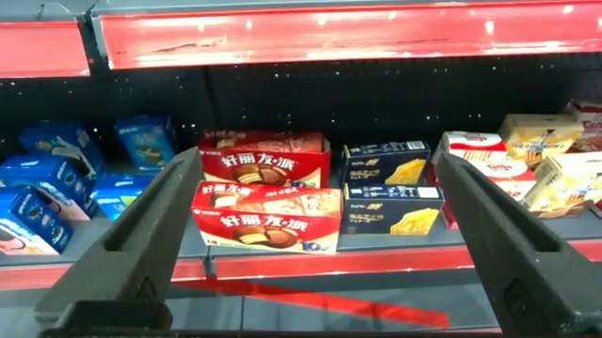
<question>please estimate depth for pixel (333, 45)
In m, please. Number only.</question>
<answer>0.244</answer>
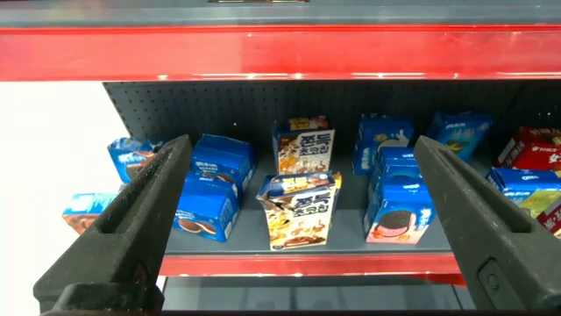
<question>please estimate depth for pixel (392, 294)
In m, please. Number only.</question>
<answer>0.856</answer>
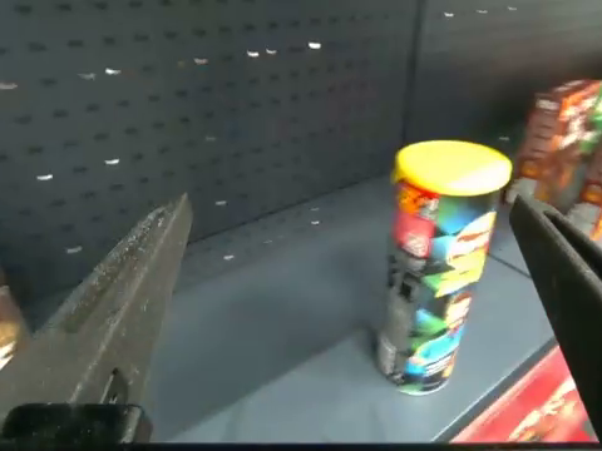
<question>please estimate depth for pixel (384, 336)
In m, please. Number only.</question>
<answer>0.351</answer>
